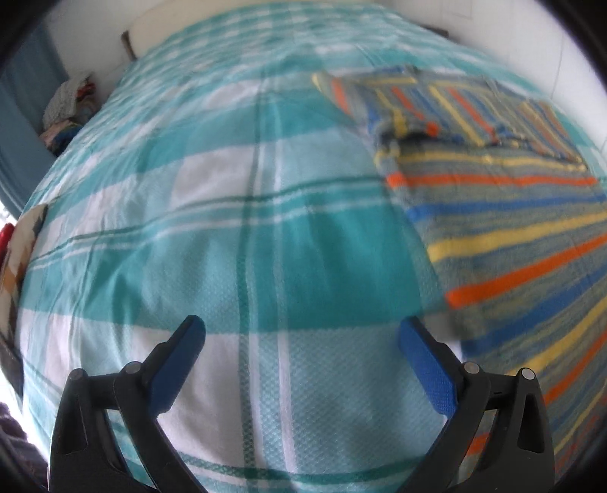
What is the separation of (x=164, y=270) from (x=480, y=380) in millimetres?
179

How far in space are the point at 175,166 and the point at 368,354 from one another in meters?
0.230

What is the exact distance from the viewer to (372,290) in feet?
0.376

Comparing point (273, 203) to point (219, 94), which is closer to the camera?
point (273, 203)

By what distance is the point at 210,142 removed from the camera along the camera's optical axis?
0.208 m

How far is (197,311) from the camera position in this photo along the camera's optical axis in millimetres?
123

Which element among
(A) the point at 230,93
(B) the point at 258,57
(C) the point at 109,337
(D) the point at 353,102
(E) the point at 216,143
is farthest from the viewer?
(B) the point at 258,57

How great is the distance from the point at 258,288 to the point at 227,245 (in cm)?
3.7

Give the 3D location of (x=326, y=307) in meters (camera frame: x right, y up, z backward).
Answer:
(0.013, -0.028, -0.115)

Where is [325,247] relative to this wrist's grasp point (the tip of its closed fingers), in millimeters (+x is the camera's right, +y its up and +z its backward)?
(14, 37, -1)

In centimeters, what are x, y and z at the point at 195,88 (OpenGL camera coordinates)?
(-20.1, 31.2, -33.7)

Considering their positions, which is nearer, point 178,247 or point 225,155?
point 178,247

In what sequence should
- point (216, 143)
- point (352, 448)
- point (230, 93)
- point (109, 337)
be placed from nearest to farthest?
point (352, 448) < point (109, 337) < point (216, 143) < point (230, 93)

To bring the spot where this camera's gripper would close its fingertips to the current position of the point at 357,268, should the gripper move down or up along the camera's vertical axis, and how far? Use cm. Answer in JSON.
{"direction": "up", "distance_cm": 2.5}

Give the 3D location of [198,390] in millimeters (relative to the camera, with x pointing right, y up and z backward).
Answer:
(-54, -73, -99)

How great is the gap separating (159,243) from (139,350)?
8.0 cm

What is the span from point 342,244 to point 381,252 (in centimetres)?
2.3

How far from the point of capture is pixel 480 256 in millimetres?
104

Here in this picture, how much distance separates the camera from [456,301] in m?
0.096

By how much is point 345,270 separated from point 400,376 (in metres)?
0.062

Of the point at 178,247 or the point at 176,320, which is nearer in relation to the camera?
the point at 176,320

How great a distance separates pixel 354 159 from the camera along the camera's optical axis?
0.163 m

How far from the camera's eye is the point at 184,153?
0.686 feet

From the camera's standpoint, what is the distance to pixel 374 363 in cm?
9.7

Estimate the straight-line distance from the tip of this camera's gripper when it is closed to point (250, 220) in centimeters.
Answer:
6.7

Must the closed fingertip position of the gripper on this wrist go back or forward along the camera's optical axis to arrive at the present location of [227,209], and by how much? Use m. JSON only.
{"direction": "forward", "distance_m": 0.029}

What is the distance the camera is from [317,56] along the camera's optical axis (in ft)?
1.004
